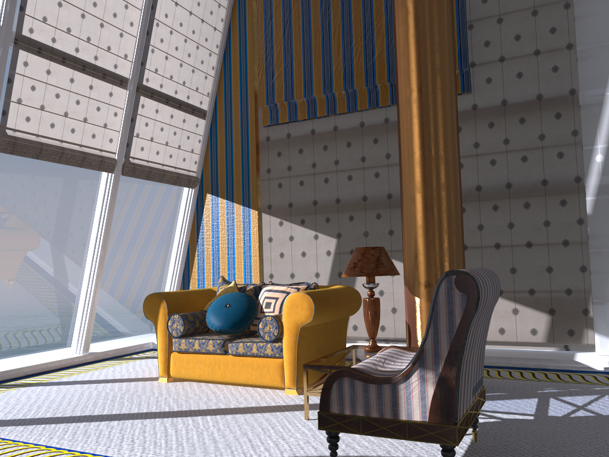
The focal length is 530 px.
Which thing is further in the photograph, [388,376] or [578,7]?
[578,7]

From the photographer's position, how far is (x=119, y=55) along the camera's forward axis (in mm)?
5775

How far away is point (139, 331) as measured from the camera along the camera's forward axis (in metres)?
30.7

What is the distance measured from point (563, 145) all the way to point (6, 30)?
5377mm

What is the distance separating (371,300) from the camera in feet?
12.9

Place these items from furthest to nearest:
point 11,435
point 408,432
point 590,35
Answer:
point 590,35 → point 11,435 → point 408,432

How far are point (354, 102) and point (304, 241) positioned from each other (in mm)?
1811

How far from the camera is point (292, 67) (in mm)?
6658

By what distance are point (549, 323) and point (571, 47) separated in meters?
2.84

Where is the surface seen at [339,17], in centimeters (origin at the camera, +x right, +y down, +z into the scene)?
(29, -262, 639)

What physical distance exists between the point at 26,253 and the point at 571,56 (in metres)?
26.7

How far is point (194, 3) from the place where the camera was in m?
6.62

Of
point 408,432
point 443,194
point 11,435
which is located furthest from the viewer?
point 443,194

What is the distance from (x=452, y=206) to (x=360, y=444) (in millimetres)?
2023

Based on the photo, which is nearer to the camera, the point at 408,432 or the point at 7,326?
the point at 408,432

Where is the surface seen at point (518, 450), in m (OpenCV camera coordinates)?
(1.08, 1.15, 2.82)

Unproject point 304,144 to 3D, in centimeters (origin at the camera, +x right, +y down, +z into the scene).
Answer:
(-14, -113, 670)

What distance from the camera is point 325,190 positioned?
6546mm

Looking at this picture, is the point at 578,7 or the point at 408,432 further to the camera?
the point at 578,7

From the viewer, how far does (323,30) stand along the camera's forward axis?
6.48 meters

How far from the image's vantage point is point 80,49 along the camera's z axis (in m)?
5.34

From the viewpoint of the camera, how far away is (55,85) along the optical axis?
5.18 m

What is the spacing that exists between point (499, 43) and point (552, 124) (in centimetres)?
107
